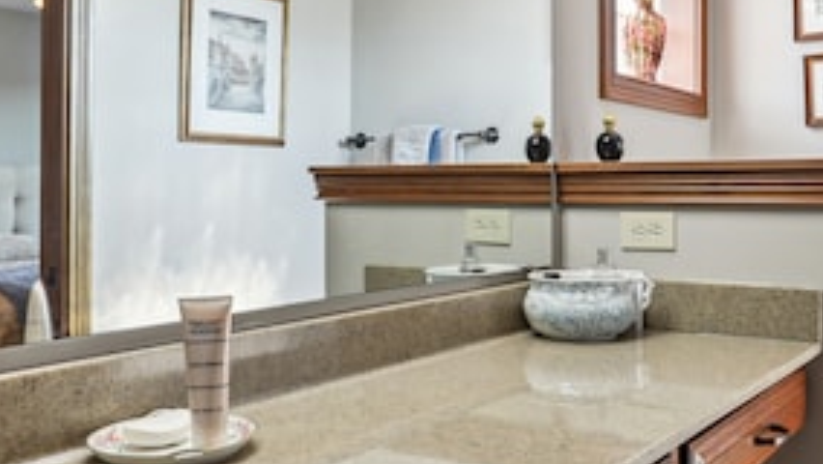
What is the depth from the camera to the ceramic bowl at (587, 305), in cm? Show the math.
Opposite edges: (521, 303), (651, 303)
Actual size across the line of sight: about 25.3 cm
Size in pixels = 651 - 521 = 130 px
Focal length: about 920 px
Distance = focal length * actual size / size in pixels = 920 * 25.3 / 130 = 179.0 cm
